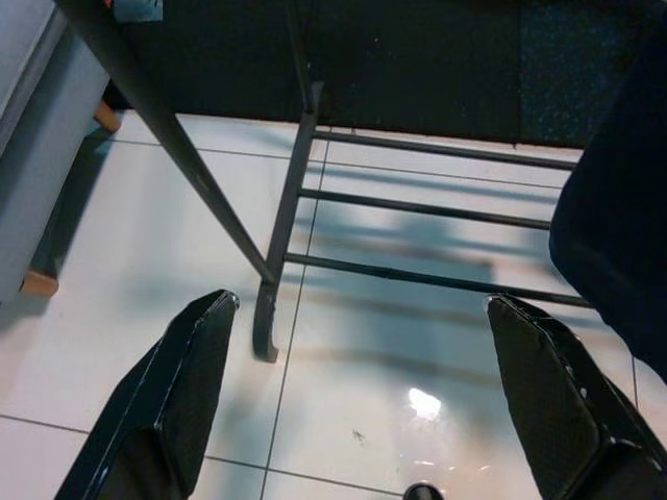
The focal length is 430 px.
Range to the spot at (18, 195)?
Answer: 55.6 cm
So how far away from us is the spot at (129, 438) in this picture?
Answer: 6.4 cm
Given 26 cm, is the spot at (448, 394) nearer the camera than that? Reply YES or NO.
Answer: NO
